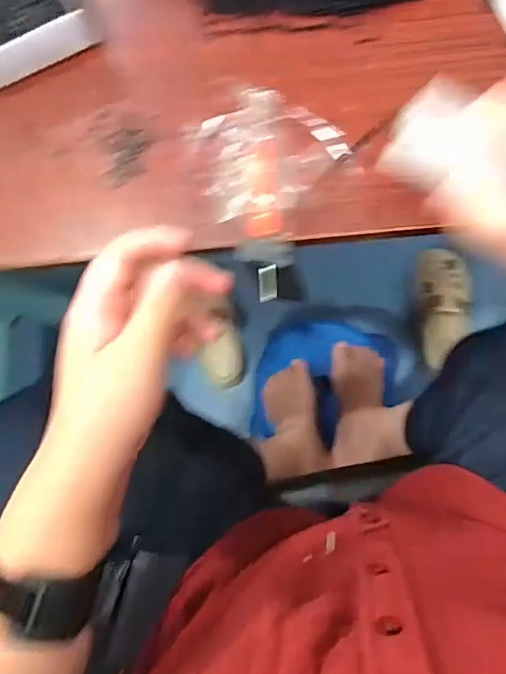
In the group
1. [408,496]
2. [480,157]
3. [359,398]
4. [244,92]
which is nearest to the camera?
[480,157]

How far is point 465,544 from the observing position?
0.361m

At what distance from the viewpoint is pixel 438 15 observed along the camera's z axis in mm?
347

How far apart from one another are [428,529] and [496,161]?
27.5 centimetres

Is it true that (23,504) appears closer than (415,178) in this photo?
No

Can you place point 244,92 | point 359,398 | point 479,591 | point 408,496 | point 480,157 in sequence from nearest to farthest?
point 480,157 < point 479,591 < point 244,92 < point 408,496 < point 359,398

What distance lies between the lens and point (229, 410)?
108.0 cm

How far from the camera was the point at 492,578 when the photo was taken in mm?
311

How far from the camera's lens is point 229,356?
1.072 m

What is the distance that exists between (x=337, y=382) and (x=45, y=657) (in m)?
0.582

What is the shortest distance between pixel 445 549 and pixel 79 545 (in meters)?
0.231

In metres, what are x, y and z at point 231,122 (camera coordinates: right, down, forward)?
(-0.015, -0.151, 0.363)

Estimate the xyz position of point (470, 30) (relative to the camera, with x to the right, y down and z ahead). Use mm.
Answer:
(152, -215, 340)

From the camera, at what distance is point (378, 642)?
0.816 ft

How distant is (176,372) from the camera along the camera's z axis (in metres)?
1.034

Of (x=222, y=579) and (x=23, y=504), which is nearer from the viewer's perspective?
(x=23, y=504)

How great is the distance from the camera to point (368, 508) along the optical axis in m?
0.430

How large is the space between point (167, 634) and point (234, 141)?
37.0cm

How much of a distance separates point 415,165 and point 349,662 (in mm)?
231

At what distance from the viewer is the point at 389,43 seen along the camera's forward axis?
355 mm

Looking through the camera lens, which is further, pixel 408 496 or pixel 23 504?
pixel 408 496

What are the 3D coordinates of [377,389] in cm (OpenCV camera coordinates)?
(19.7, 8.0, 82.1)
